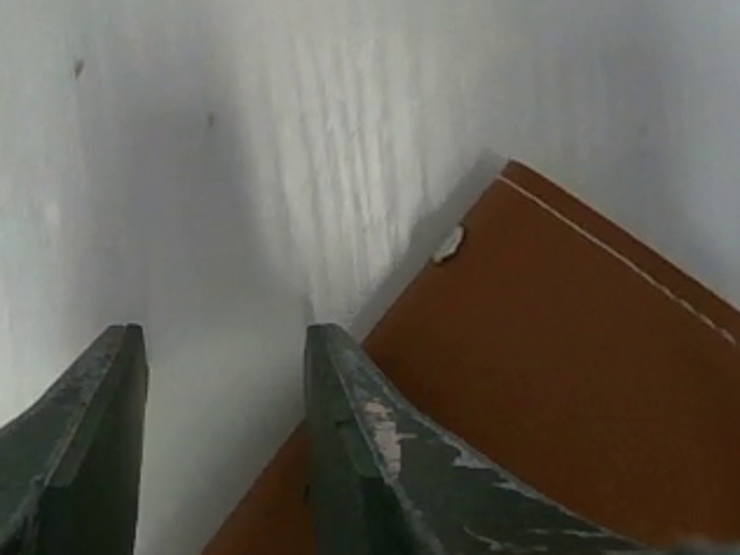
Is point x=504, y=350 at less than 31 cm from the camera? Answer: Yes.
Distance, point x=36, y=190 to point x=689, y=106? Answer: Around 10.0 cm, point to point.
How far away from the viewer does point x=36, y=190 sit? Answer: The depth is 14.1 cm.
